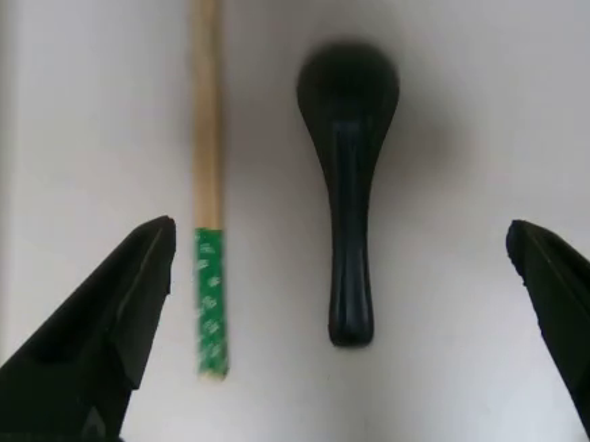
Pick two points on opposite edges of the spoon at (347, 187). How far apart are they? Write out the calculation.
Actual span: about 14.9 cm
Edges: (347, 41), (347, 346)
Apparent span = 346 - 41 = 305 px
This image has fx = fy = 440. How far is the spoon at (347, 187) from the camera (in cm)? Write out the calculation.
Distance from the camera = focal length * actual span / apparent span = 440 * 14.9 / 305 = 21.5 cm
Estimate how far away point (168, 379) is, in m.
0.238
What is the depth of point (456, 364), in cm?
22.6
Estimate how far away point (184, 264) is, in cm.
23.1
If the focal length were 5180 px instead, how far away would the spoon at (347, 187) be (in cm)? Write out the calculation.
Distance from the camera = focal length * actual span / apparent span = 5180 * 14.9 / 305 = 253.1 cm
